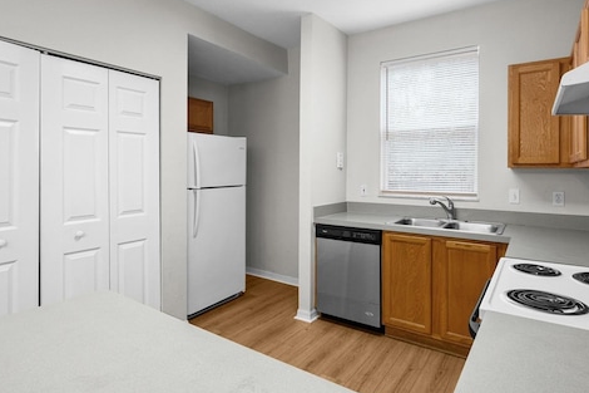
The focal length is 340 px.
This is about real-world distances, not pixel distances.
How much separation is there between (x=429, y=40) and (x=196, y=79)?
105 inches

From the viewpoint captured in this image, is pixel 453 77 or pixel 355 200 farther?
pixel 355 200

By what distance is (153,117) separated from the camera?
2613 mm

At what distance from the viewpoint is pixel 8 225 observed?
198cm

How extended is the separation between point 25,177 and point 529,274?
8.52ft

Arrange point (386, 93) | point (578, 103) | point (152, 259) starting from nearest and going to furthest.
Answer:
point (578, 103), point (152, 259), point (386, 93)

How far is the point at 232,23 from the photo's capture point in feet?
10.5

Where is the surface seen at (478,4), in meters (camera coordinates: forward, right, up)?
(2.67, 1.54, 1.61)

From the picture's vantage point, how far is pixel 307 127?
3017 mm

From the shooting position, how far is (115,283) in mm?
2486

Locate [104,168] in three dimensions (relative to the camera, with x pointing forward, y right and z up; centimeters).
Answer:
(236, -126, 19)

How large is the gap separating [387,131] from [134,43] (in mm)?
2284

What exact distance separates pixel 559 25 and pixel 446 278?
2.09m

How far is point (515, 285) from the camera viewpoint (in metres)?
1.29

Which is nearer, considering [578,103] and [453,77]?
[578,103]

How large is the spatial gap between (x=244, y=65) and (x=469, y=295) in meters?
3.01

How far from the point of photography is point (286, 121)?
4056mm

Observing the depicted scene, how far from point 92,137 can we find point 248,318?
196 cm

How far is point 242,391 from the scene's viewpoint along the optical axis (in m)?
0.62

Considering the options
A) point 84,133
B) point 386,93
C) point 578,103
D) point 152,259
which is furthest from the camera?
point 386,93

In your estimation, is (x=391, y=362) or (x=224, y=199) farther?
(x=224, y=199)

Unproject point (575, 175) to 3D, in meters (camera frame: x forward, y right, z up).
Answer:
(2.42, 2.09, 0.16)

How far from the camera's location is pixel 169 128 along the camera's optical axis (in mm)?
2735
